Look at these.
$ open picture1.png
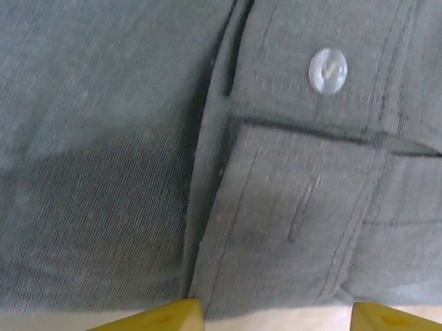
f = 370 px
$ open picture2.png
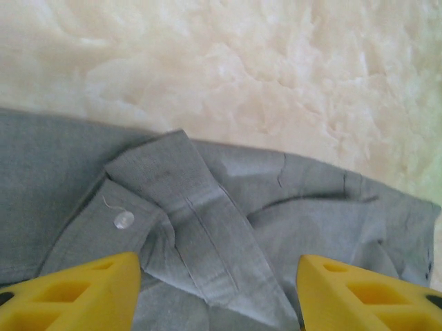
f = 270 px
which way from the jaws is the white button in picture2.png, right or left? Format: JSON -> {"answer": "left"}
